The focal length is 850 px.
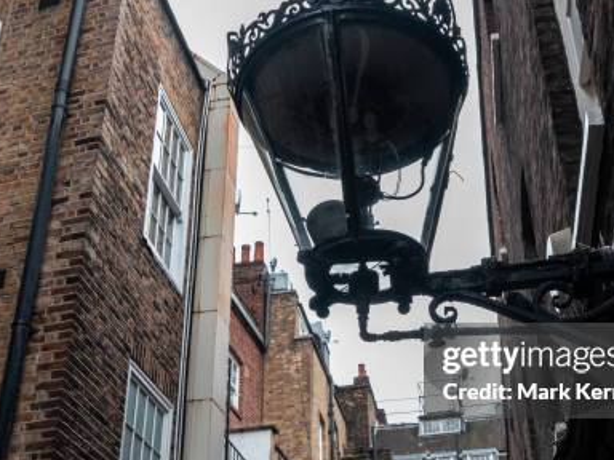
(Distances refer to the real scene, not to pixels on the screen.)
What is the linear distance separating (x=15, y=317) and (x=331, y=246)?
534cm

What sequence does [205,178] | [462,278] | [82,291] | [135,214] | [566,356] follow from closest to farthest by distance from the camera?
[462,278], [566,356], [82,291], [135,214], [205,178]

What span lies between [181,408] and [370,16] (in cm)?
759

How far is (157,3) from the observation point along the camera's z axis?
10385mm

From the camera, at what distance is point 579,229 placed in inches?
161

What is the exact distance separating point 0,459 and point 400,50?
201 inches

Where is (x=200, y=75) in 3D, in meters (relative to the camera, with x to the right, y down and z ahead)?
(-1.43, -2.08, 11.68)

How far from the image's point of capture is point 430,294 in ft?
7.89

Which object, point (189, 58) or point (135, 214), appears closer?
point (135, 214)

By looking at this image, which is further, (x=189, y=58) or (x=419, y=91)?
(x=189, y=58)

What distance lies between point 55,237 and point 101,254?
440mm

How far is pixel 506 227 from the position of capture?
11.3 m

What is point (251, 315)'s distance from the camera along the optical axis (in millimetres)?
22399

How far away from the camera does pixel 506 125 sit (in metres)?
8.95

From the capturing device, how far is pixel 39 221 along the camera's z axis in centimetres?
756

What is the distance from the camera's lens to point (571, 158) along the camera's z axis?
184 inches

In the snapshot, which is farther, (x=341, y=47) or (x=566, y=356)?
(x=566, y=356)

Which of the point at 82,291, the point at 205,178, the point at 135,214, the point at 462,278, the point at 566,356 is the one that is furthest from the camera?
the point at 205,178

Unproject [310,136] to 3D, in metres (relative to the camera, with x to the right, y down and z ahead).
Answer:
(0.01, -0.27, 2.48)

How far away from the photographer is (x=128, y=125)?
8.93m

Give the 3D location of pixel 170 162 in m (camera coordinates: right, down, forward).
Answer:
(-1.62, -0.81, 10.27)

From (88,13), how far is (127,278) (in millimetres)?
2934

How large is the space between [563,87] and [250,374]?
55.9 feet
